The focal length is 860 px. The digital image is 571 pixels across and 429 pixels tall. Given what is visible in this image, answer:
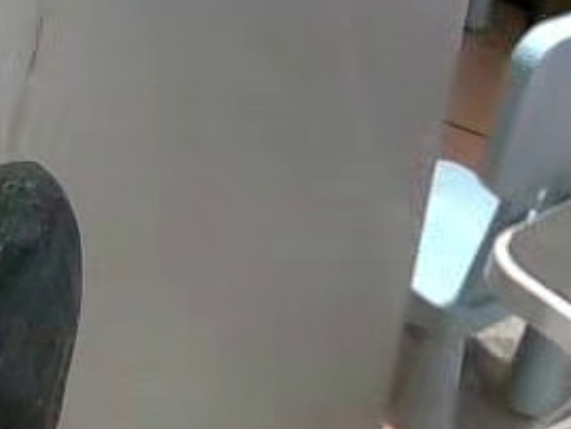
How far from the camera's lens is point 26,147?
0.414 m

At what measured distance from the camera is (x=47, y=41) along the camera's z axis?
1.298 feet

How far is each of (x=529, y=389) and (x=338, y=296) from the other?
579 mm

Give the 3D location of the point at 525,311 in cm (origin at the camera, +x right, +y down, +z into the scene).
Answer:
(23.0, 9.3, 82.5)

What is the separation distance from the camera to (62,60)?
1.329 ft

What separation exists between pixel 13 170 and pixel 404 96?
489 millimetres

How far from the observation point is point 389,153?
593mm

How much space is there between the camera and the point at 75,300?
100mm

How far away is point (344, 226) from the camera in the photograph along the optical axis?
59.9 centimetres

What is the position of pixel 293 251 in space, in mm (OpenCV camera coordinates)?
(6, 25, 576)

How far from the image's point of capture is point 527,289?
81.2 cm

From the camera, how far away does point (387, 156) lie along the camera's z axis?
0.591 m

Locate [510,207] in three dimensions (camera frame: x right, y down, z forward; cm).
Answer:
(22.9, -0.8, 87.8)

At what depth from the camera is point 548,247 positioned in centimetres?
85.7

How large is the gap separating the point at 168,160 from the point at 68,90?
2.99 inches

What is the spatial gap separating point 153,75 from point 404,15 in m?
0.178
